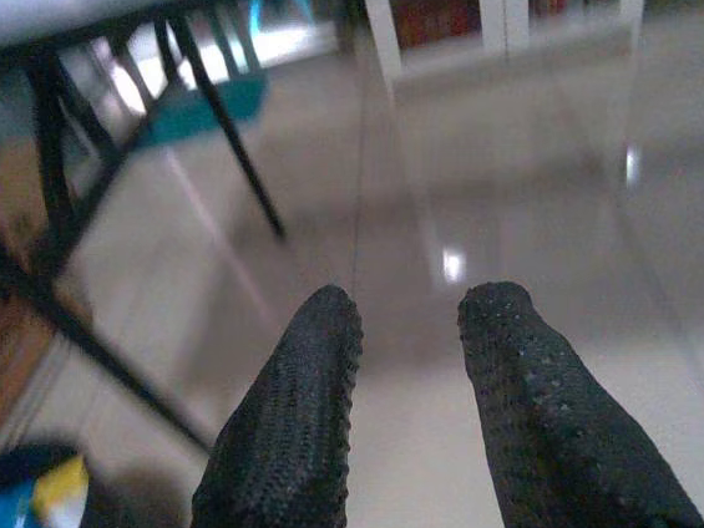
Which is further into the scene, the point at (x=334, y=292) or the point at (x=79, y=495)?
Answer: Farther: the point at (x=79, y=495)
the point at (x=675, y=376) vs the point at (x=501, y=491), which is further away
Answer: I think the point at (x=675, y=376).
Say which is more distant from the camera: the point at (x=527, y=379) or the point at (x=153, y=108).
Answer: That's the point at (x=153, y=108).
Compute the depth of the point at (x=636, y=289) in camera coordinates.
Answer: Looks like 81.6 cm.
